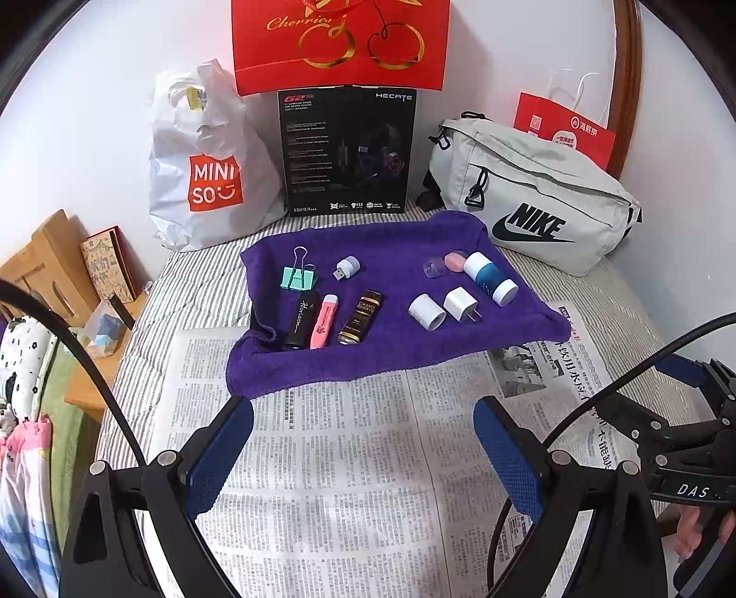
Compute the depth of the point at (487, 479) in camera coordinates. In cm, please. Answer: 20.0 cm
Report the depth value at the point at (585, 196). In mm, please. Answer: 317 mm
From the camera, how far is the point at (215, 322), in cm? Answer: 31.9 cm
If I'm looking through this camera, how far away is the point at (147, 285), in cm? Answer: 61.2 cm
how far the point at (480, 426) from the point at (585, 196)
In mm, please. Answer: 446 mm
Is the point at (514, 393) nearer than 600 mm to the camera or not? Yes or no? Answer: Yes
